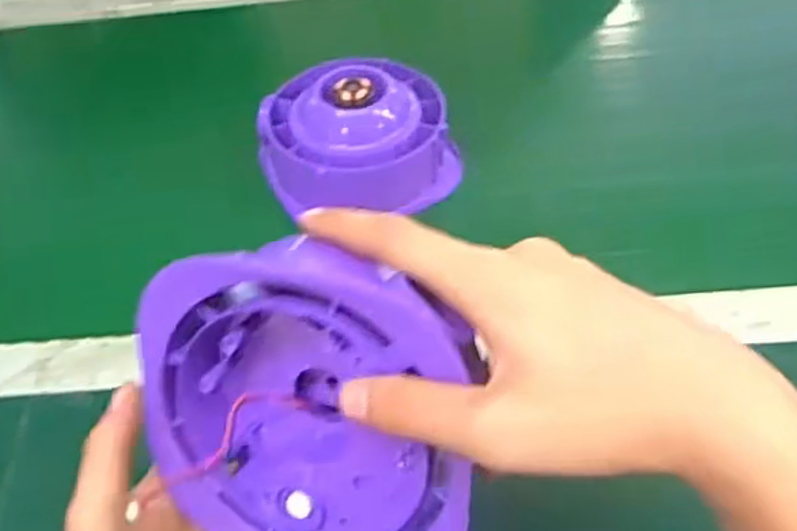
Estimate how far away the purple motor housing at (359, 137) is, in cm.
60.1
